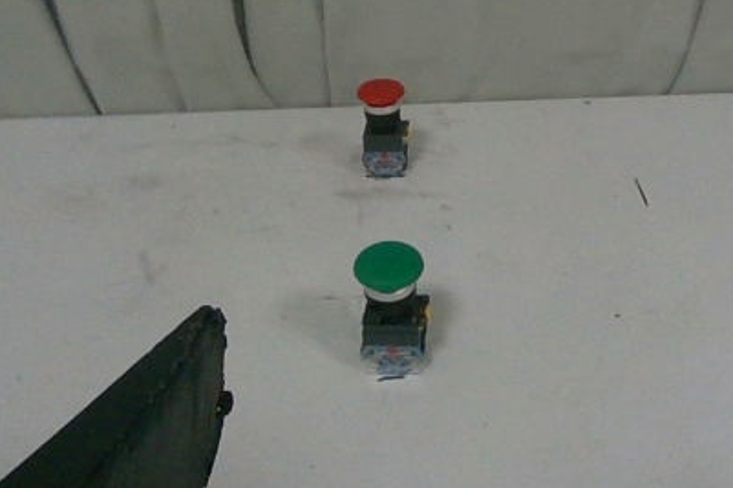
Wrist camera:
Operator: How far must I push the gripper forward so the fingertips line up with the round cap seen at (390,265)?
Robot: 23.7 cm
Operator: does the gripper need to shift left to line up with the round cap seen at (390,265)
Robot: yes
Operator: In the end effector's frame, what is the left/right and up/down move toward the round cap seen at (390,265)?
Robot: left by 3.3 cm, down by 18.7 cm
